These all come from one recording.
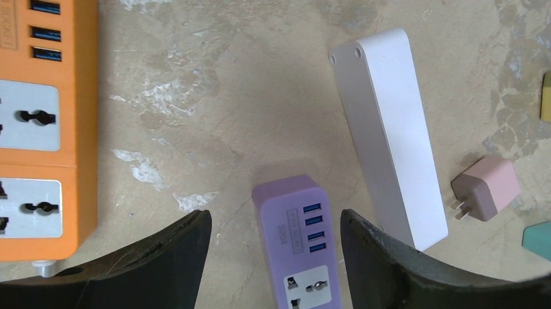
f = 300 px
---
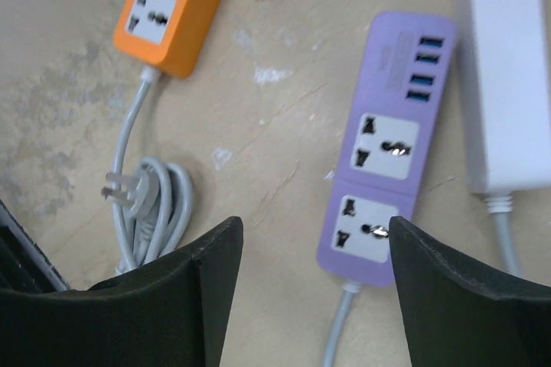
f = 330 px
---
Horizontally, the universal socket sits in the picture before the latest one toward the left.
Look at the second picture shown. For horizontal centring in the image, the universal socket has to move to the left.
